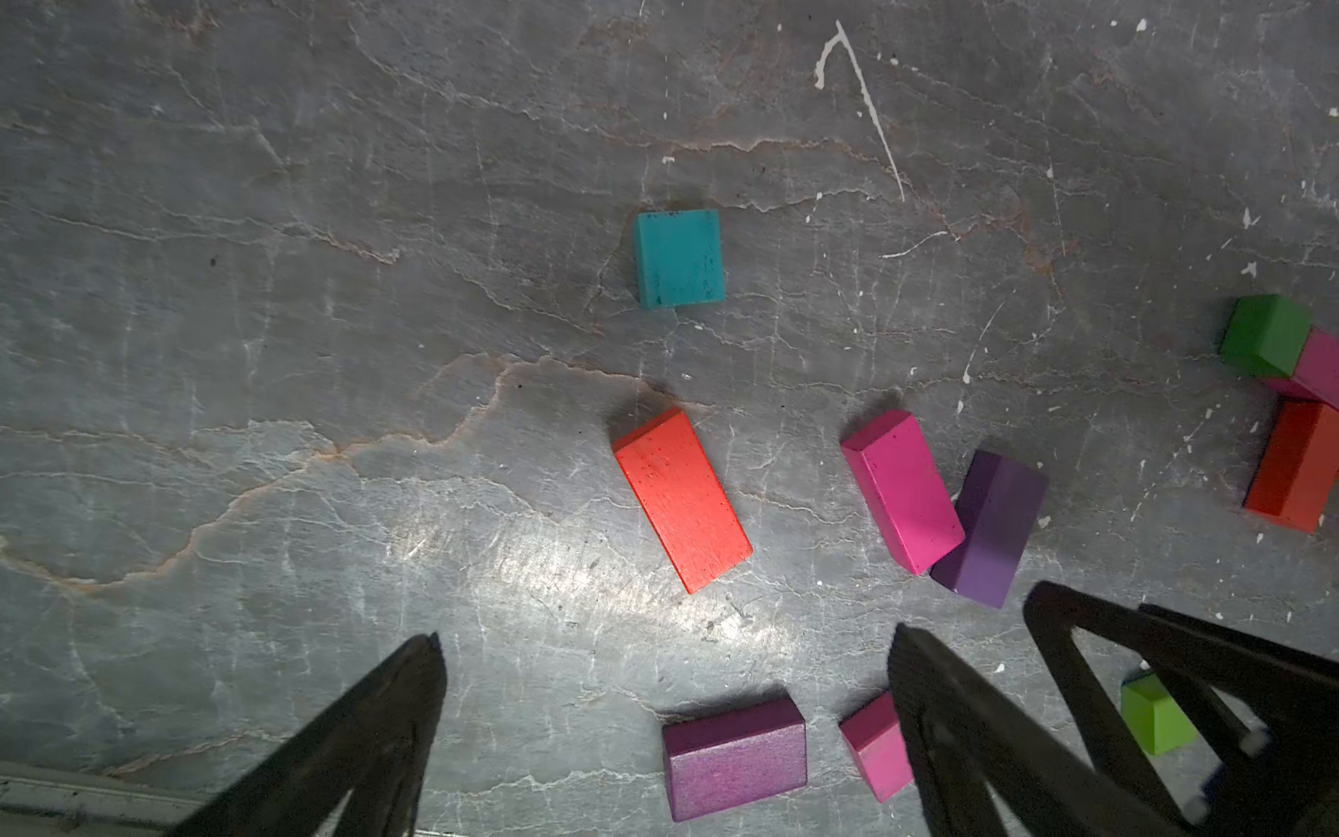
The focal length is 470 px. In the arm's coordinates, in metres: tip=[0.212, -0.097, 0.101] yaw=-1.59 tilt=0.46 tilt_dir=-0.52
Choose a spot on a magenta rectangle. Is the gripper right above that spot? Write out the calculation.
Magenta rectangle: at (902, 489)
Going straight down, the gripper lands at: (613, 521)
Gap right in the picture: about 0.118 m
Gap up in the picture: about 0.009 m
Picture right, in the arm's axes = (cos(yaw), sin(yaw)) = (cos(-1.59), sin(-1.59)) = (-0.019, -1.000)
Picture up, in the arm's axes = (-sin(yaw), cos(yaw)) = (1.000, -0.019)
Move = gap right * picture right + gap up * picture up = 0.118 * (-0.019, -1.000) + 0.009 * (1.000, -0.019) = (0.007, -0.118) m
New position = tip + move = (0.212, -0.097) + (0.007, -0.118) = (0.219, -0.215) m
Length of the move = sqrt(0.007^2 + (-0.118)^2) = 0.118 m
Lined up (within 0.02 m)? 0.118 >= 0.02, so no
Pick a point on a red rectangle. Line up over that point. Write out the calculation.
Red rectangle: at (681, 500)
Going straight down, the gripper lands at: (613, 521)
Gap right in the picture: about 0.023 m
Gap up in the picture: about 0.010 m
Picture right, in the arm's axes = (cos(yaw), sin(yaw)) = (cos(-1.59), sin(-1.59)) = (-0.019, -1.000)
Picture up, in the arm's axes = (-sin(yaw), cos(yaw)) = (1.000, -0.019)
Move = gap right * picture right + gap up * picture up = 0.023 * (-0.019, -1.000) + 0.010 * (1.000, -0.019) = (0.010, -0.023) m
New position = tip + move = (0.212, -0.097) + (0.010, -0.023) = (0.222, -0.120) m
Length of the move = sqrt(0.010^2 + (-0.023)^2) = 0.025 m
Lined up before moving (within 0.02 m)? 0.025 >= 0.02, so no
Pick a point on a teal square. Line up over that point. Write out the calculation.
Teal square: at (679, 257)
Going straight down, the gripper lands at: (613, 521)
Gap right in the picture: about 0.021 m
Gap up in the picture: about 0.092 m
Picture right, in the arm's axes = (cos(yaw), sin(yaw)) = (cos(-1.59), sin(-1.59)) = (-0.019, -1.000)
Picture up, in the arm's axes = (-sin(yaw), cos(yaw)) = (1.000, -0.019)
Move = gap right * picture right + gap up * picture up = 0.021 * (-0.019, -1.000) + 0.092 * (1.000, -0.019) = (0.092, -0.023) m
New position = tip + move = (0.212, -0.097) + (0.092, -0.023) = (0.304, -0.120) m
Length of the move = sqrt(0.092^2 + (-0.023)^2) = 0.095 m
Lined up before moving (within 0.02 m)? 0.095 >= 0.02, so no
